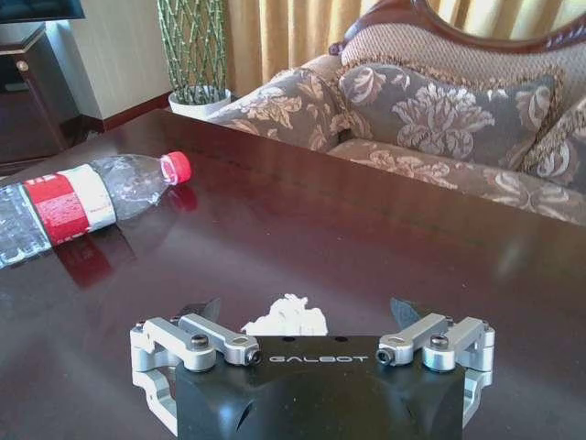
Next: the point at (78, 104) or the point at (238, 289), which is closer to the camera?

the point at (238, 289)

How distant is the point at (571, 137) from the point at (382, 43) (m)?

~0.70 m

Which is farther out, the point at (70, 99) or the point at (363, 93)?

the point at (70, 99)

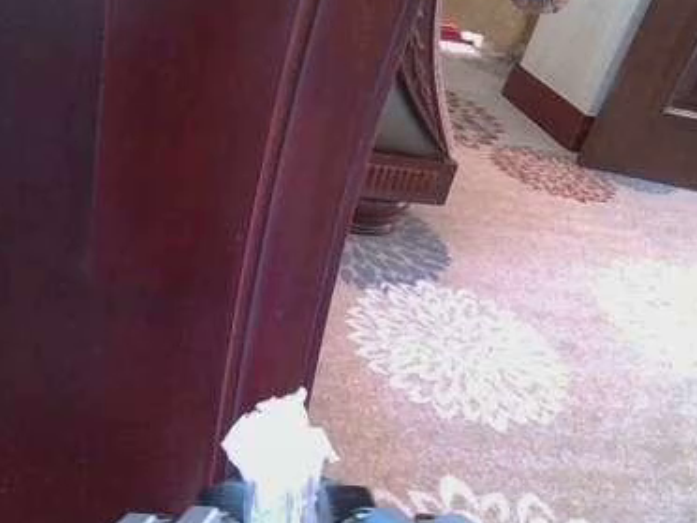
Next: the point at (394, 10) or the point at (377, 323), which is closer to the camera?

the point at (394, 10)

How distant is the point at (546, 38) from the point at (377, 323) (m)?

~1.32 m

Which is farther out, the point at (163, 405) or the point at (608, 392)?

the point at (608, 392)

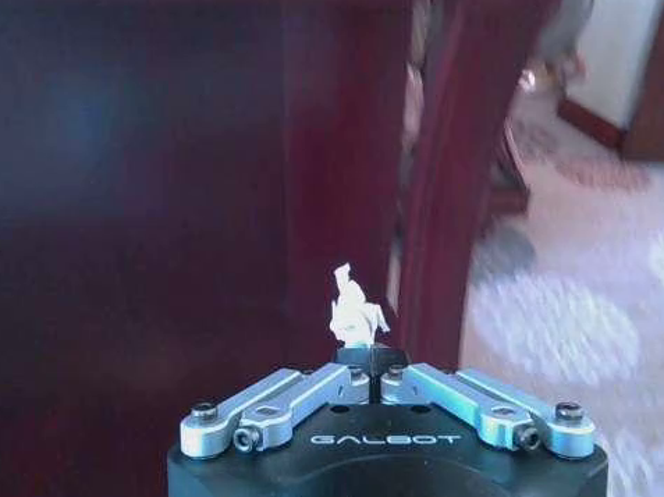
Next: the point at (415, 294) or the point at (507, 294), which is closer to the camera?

the point at (415, 294)

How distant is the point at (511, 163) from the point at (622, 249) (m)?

~0.39 m

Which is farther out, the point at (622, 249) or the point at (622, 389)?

the point at (622, 249)

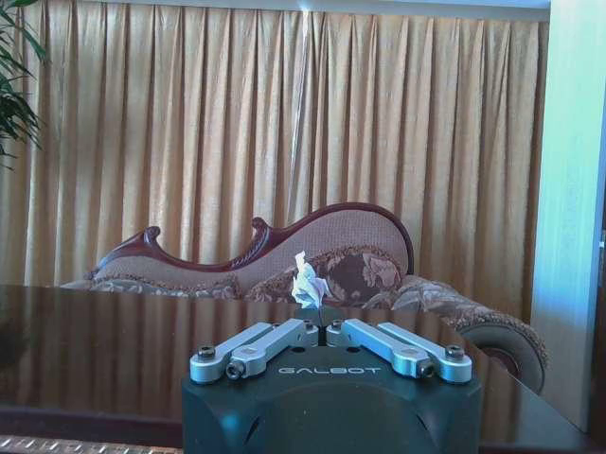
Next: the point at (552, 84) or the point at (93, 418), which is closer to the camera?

the point at (93, 418)

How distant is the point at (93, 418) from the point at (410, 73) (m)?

~2.61 m

